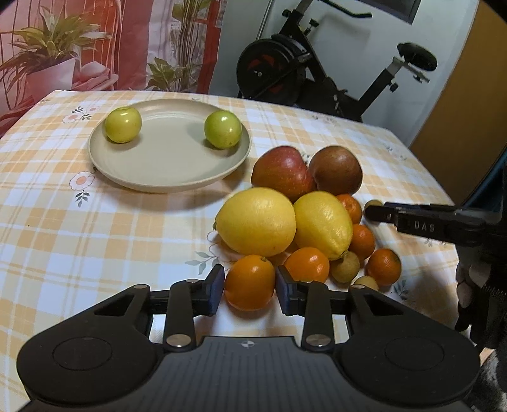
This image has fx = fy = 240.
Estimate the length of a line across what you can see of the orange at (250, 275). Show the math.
Actual size ≈ 3.8 cm
Edges: (250, 254), (250, 311)
Apparent size = 311 - 254 = 57 px
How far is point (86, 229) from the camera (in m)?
0.18
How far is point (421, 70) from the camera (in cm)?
79.7
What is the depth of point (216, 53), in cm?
85.4
